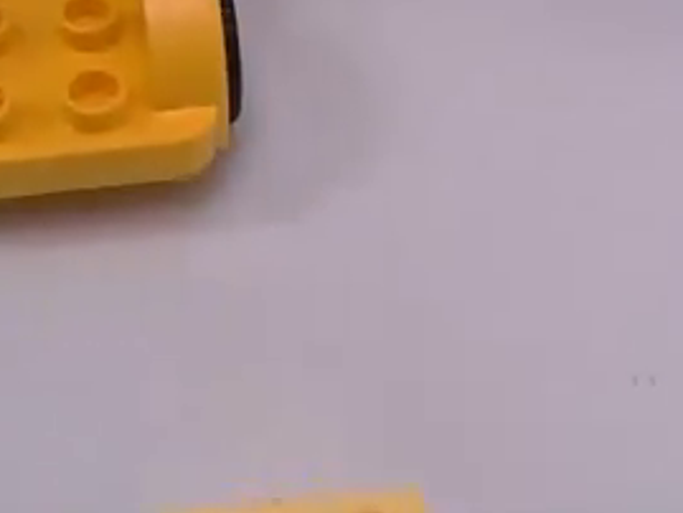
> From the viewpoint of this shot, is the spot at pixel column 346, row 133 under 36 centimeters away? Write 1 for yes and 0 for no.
1
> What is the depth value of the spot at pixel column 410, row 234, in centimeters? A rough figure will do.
17 centimeters
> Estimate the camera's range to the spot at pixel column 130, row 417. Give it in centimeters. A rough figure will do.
14 centimeters
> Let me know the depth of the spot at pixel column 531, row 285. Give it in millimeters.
164 millimeters
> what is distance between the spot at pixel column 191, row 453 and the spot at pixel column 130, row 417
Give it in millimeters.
10 millimeters
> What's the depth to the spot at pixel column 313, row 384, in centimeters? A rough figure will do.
15 centimeters
